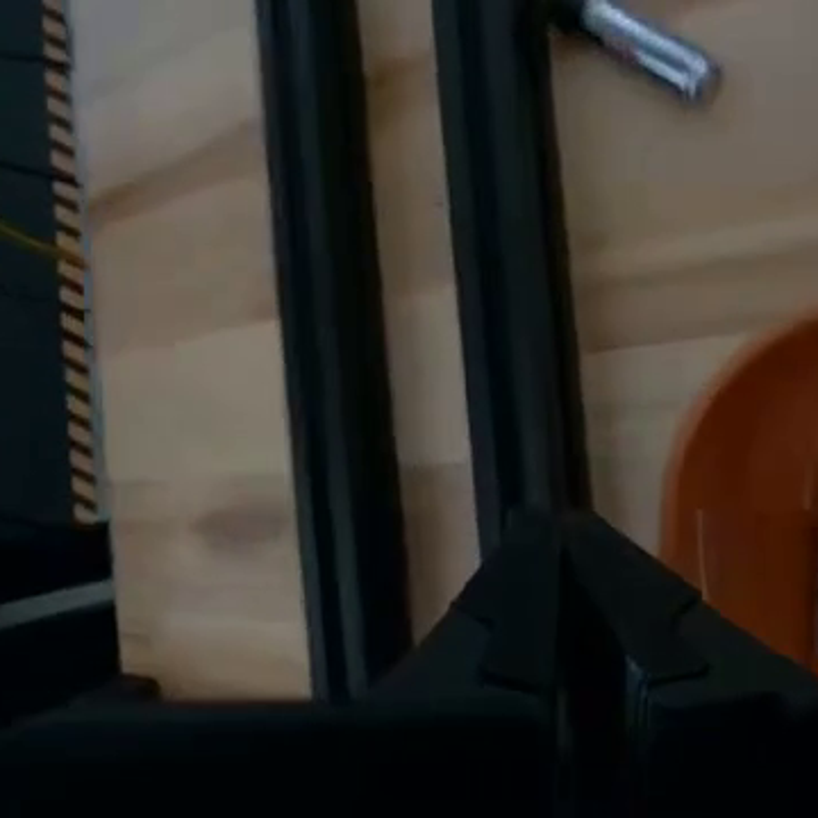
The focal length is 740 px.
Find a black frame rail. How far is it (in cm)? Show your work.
Pixel: (332, 314)
Opposite edges: (285, 352), (384, 343)
Apparent size = sqrt((384 - 285)**2 + (352 - 343)**2) = 99 px
Real size ~ 2.6 cm
Depth = focal length * real size / apparent size = 740 * 2.6 / 99 = 19.4 cm
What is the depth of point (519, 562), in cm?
8.4
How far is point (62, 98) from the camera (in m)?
1.803
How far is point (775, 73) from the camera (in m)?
0.149
